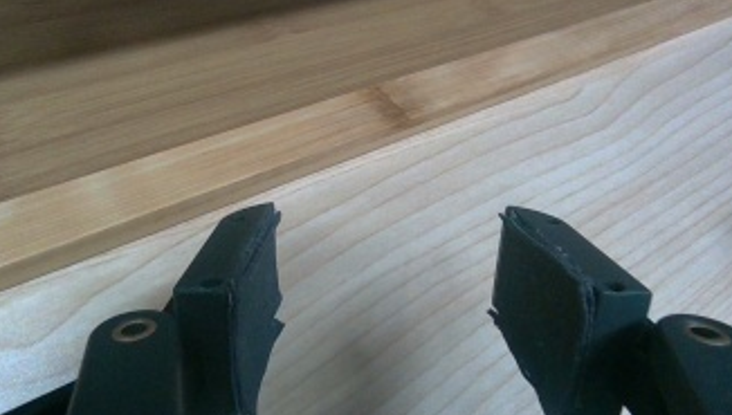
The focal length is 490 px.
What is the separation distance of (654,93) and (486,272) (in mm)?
138

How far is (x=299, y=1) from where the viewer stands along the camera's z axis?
21.4 centimetres

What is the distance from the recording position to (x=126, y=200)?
0.13m

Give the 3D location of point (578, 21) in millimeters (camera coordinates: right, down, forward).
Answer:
(102, -89, 242)

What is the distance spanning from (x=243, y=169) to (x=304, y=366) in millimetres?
61

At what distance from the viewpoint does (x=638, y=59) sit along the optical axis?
0.787ft

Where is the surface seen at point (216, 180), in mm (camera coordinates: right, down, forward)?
(-44, -8, 142)

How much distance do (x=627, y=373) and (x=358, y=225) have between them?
0.296 ft

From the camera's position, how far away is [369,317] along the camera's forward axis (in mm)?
134

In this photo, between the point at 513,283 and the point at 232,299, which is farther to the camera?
the point at 513,283

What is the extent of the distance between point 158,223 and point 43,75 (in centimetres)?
7.6

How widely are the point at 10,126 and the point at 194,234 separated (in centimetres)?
6.9

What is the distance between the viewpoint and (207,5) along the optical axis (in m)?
0.20

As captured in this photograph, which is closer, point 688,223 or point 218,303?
point 218,303

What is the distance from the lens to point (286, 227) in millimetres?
147

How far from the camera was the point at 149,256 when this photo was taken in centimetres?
13.3

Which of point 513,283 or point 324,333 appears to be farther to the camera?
point 324,333

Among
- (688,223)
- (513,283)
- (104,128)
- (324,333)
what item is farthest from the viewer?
(688,223)

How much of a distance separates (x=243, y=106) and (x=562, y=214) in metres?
0.12

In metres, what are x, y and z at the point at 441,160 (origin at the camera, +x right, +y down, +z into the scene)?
(0.027, -0.017, 0.176)

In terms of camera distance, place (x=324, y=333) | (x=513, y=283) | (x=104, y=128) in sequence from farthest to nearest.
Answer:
(x=104, y=128), (x=324, y=333), (x=513, y=283)

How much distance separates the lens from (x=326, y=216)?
0.501 ft

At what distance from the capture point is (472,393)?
0.13 metres
